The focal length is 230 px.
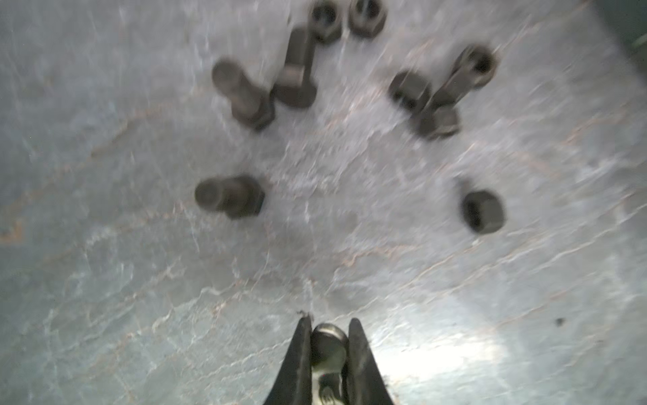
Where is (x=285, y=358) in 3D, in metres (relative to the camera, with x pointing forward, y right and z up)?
(0.065, -0.013, -0.043)

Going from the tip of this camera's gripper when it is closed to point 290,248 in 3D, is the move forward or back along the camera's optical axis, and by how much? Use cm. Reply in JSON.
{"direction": "forward", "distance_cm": 4.7}

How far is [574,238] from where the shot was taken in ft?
0.45

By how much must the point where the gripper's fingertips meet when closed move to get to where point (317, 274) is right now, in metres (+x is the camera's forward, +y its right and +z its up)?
(0.046, -0.007, 0.008)

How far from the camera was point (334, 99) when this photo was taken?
14.3 cm

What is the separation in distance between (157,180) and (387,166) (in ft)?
0.48

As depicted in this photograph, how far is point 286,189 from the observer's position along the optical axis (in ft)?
0.47

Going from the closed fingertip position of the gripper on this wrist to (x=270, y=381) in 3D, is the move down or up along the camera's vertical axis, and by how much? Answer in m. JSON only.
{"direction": "down", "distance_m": 0.054}

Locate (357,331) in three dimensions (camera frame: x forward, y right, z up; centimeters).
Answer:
(7.5, 0.9, -4.1)

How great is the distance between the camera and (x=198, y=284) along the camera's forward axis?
0.464 feet

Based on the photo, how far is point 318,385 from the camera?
2.44 inches

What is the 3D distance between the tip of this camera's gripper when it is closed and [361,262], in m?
0.05

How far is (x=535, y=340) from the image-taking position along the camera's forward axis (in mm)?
136

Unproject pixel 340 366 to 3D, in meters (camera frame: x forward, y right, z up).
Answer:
(0.068, 0.003, -0.047)

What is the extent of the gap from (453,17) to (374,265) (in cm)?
15.5

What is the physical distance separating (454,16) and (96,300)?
0.28 m

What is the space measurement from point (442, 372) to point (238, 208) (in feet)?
0.49

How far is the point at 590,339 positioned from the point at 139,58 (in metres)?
0.33

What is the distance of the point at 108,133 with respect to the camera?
146 millimetres

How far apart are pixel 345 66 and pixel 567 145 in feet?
0.48

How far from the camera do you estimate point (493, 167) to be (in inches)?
5.51

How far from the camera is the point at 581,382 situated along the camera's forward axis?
13.5cm
